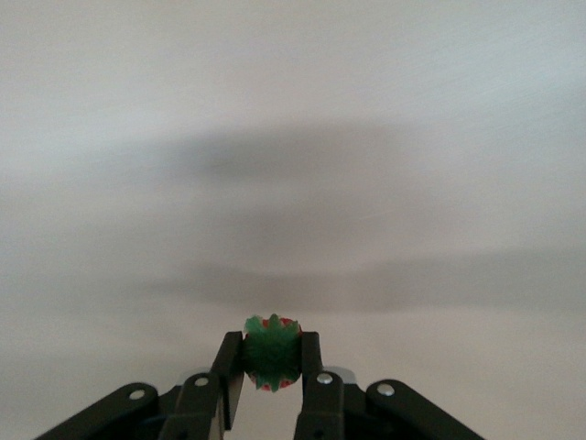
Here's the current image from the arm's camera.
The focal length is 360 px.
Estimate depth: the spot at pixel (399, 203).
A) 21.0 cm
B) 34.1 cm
A)
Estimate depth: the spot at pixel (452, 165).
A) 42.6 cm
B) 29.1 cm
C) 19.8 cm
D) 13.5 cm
C)
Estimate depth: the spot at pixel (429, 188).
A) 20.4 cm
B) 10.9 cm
A)
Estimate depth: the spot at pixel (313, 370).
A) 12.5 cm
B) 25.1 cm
A)
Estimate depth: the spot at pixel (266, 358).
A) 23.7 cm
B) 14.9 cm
B)
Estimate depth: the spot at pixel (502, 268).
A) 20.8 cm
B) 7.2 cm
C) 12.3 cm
A)
